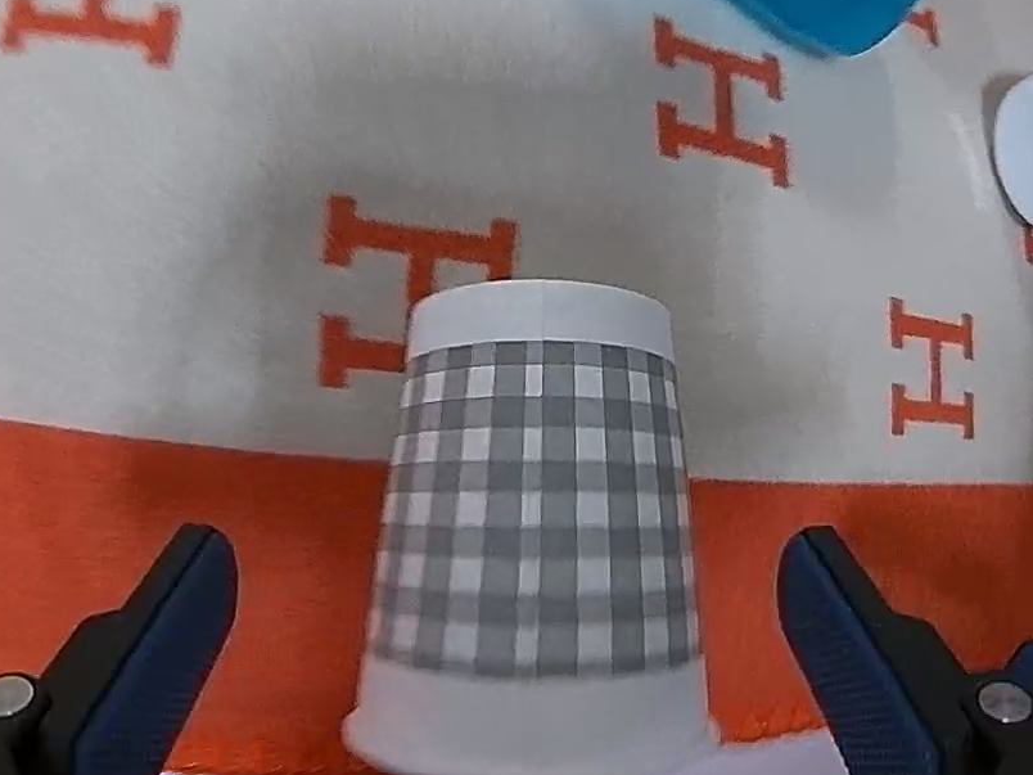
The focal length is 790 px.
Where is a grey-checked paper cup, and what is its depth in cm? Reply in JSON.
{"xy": [537, 537], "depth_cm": 12.4}
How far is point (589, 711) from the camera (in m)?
0.114
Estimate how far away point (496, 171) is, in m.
0.192
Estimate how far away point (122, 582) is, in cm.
15.3
